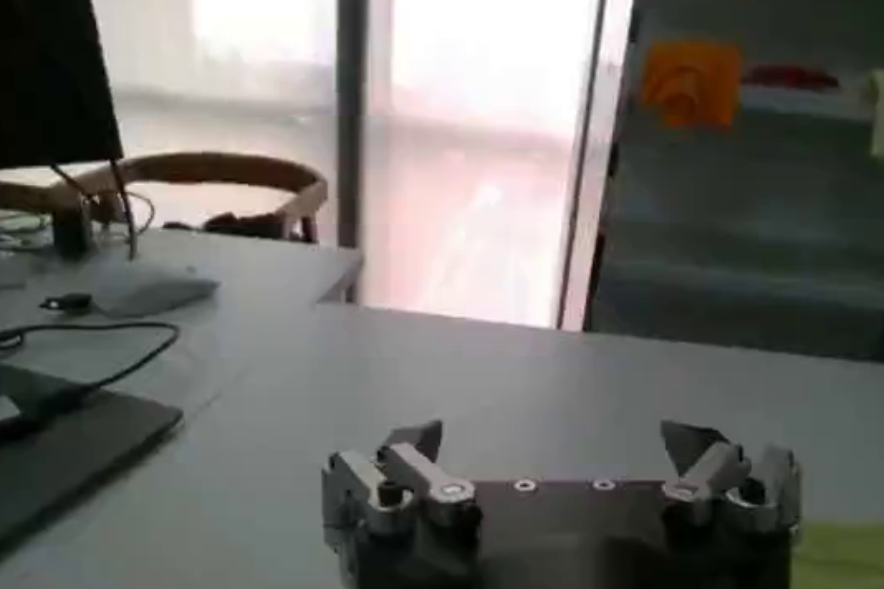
**What's the minimum gripper opening that fits around the orange cloth at pixel (x=691, y=83), in inches? Digits only.**
7.0

**Camera-to-orange cloth at pixel (x=691, y=83) range, in inches? Digits only.**
39.3

